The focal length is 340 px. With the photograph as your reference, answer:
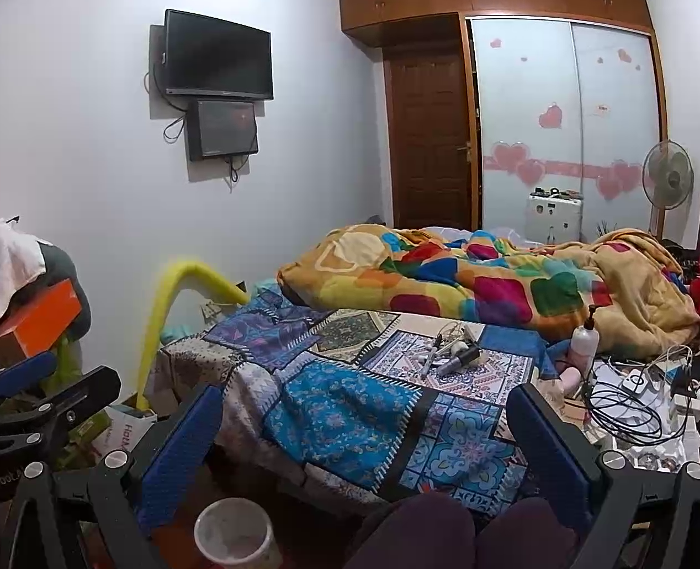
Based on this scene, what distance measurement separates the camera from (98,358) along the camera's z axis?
106.0 centimetres

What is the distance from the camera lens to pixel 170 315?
1.369 m

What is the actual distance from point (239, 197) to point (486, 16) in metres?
2.196

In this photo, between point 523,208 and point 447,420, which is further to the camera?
point 523,208

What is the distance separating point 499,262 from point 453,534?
82.8 centimetres

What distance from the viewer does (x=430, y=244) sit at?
46.85 inches

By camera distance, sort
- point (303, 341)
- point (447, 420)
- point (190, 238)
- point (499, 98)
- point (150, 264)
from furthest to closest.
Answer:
point (499, 98) > point (190, 238) > point (150, 264) > point (303, 341) > point (447, 420)

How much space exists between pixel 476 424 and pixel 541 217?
1826 mm

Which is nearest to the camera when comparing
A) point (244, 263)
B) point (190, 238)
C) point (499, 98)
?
point (190, 238)

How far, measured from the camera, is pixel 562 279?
0.787 meters

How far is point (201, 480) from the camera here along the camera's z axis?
2.955ft

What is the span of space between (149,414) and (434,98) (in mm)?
3189

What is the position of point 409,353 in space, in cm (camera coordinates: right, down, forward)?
(12.6, 14.6, 71.0)

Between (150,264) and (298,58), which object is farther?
(298,58)

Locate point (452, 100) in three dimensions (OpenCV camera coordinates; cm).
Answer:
(91.7, -168.5, 268.3)

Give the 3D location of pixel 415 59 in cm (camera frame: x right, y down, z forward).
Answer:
(60.6, -213.9, 269.1)

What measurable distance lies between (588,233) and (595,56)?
136.9 centimetres

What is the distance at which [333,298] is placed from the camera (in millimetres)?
1024

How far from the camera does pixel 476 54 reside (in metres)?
1.970

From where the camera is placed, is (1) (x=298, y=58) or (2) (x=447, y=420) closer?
(2) (x=447, y=420)

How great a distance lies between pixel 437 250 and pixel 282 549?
3.399ft

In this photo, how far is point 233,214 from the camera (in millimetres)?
1689

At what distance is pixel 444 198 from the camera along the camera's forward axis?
3.072 metres
